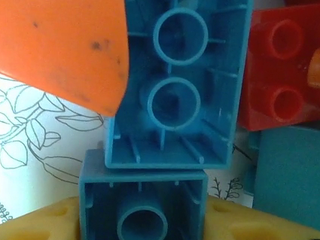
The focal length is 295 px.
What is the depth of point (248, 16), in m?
0.07
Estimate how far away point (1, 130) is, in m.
0.09
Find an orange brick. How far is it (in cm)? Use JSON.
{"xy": [28, 7], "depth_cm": 5.3}
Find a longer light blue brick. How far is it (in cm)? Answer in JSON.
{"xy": [182, 45], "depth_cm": 7.6}
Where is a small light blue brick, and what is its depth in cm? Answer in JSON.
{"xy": [118, 203], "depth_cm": 8.0}
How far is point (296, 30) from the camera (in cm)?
7.0
